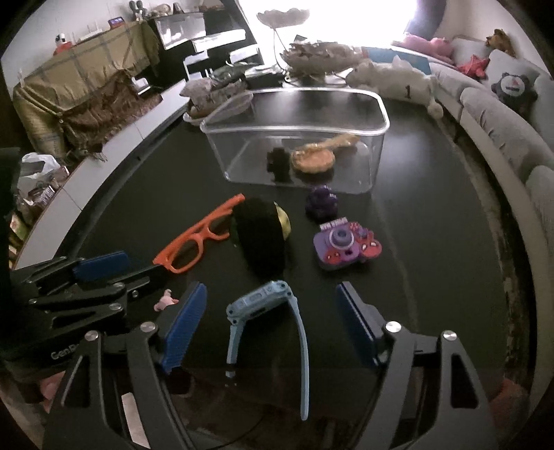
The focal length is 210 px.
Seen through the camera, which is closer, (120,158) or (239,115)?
(239,115)

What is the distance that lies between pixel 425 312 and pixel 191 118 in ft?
2.096

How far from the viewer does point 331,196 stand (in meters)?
0.230

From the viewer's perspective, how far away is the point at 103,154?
92.3cm

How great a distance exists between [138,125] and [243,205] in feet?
4.745

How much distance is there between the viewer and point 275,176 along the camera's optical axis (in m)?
0.279

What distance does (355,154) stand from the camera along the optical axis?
0.691 ft

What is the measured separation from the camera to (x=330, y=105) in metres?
0.294

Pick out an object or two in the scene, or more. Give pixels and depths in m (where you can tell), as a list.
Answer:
- white plush toy (398, 81): 0.394 m
- clear bin (298, 132)
- blue watch (261, 298): 0.155 m
- orange keychain (313, 159): 0.235 m

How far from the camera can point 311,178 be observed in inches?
10.35

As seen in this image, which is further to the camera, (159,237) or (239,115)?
(239,115)

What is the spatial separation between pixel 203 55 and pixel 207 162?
83.81 inches

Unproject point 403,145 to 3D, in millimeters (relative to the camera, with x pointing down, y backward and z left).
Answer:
(-143, -306, -236)

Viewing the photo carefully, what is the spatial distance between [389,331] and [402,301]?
13.3cm

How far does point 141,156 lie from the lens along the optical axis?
1.401 metres

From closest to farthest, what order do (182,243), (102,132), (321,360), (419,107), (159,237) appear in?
(321,360), (182,243), (159,237), (419,107), (102,132)

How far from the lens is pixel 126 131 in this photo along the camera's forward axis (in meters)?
1.044

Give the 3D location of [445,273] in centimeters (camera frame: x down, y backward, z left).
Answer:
(5.2, -16.8, -18.7)
